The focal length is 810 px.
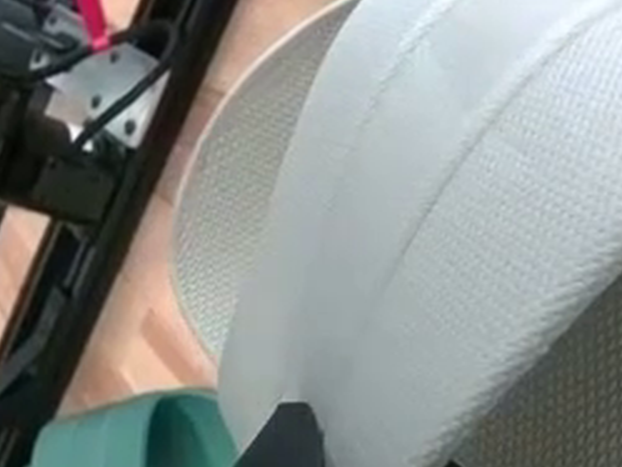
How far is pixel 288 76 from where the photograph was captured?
150 mm

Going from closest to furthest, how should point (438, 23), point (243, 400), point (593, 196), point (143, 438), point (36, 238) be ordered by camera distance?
point (593, 196), point (438, 23), point (243, 400), point (143, 438), point (36, 238)

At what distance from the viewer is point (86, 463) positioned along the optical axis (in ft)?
1.20

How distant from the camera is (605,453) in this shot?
0.13 meters

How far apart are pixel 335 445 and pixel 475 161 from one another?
0.113 feet

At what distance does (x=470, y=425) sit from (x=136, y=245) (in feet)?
1.41

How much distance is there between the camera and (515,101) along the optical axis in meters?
0.09

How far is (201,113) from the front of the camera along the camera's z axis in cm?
46.9

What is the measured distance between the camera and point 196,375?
1.368 feet

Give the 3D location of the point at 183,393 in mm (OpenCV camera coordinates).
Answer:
(-61, 76, 378)

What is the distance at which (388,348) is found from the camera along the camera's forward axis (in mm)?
87

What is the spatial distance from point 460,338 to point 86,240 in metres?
0.43

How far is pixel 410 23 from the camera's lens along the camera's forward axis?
0.374 ft

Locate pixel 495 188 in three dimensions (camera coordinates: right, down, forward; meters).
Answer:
(0.019, -0.004, 0.084)

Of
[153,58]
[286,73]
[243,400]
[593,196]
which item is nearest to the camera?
[593,196]

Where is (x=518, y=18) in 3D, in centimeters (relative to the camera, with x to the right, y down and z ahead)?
(2.3, -2.4, 9.6)

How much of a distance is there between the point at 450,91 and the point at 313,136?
3.5 centimetres

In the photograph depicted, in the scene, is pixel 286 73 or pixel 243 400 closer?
pixel 243 400

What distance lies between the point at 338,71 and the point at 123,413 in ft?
0.93

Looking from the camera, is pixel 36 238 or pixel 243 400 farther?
pixel 36 238

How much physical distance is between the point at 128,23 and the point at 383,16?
42.2cm

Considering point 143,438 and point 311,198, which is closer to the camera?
point 311,198

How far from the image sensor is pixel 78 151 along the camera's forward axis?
46.1 cm
